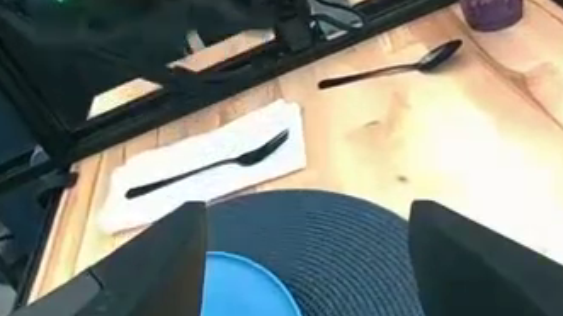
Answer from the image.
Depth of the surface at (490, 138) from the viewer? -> Maybe 49.7 cm.
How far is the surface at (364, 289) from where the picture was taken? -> Maybe 42.4 cm.
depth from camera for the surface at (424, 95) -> Somewhere near 57.8 cm.
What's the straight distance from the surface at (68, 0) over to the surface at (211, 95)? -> My estimate is 34.8 cm.
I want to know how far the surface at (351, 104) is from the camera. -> 61.6 cm, roughly.
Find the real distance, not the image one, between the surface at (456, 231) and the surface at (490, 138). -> Looks like 43.7 cm.
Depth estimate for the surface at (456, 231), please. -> Maybe 9.1 cm.
